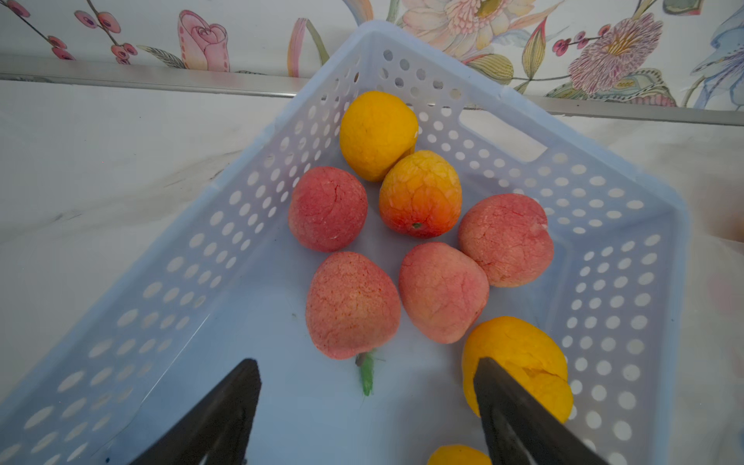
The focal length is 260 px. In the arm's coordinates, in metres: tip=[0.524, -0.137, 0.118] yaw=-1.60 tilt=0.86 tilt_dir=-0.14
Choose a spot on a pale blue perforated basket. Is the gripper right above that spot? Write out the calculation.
Pale blue perforated basket: pixel (221, 278)
Where the gripper would land: (351, 356)
Offset right in the picture ≈ -0.091 m
Offset up in the picture ≈ 0.046 m
Picture right, in the arm's axes = (cos(yaw), sin(yaw)) = (cos(-1.60), sin(-1.60)) = (-0.029, -1.000)
Picture up, in the arm's axes = (-sin(yaw), cos(yaw)) = (1.000, -0.029)
Move = offset right × picture right + offset up × picture up = -0.091 × (-0.029, -1.000) + 0.046 × (1.000, -0.029) = (0.049, 0.090) m
New position = tip + move = (0.524, -0.137) + (0.049, 0.090) = (0.573, -0.047) m
Length of the move = √(0.049² + 0.090²) = 0.102 m
Lined up (within 0.02 m)? 0.102 ≥ 0.02, so no
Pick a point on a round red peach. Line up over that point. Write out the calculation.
Round red peach: pixel (352, 312)
Where the gripper would land: (351, 356)
Offset right in the picture ≈ -0.004 m
Offset up in the picture ≈ 0.024 m
Picture right, in the arm's axes = (cos(yaw), sin(yaw)) = (cos(-1.60), sin(-1.60)) = (-0.029, -1.000)
Picture up, in the arm's axes = (-sin(yaw), cos(yaw)) = (1.000, -0.029)
Move = offset right × picture right + offset up × picture up = -0.004 × (-0.029, -1.000) + 0.024 × (1.000, -0.029) = (0.024, 0.003) m
New position = tip + move = (0.524, -0.137) + (0.024, 0.003) = (0.548, -0.134) m
Length of the move = √(0.024² + 0.003²) = 0.024 m
Already lined up (within 0.02 m)? 0.024 ≥ 0.02, so no
